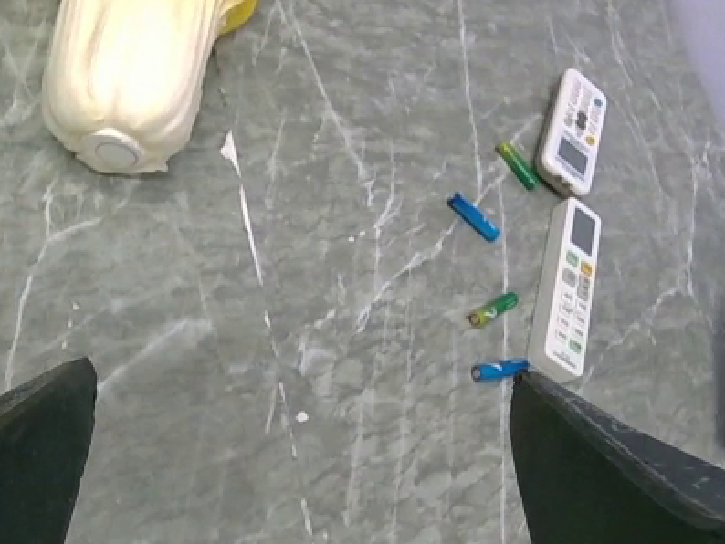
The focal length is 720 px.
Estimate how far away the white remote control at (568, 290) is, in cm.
53.0
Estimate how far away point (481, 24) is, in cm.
60.9
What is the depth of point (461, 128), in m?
0.543
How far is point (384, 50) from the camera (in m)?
0.531
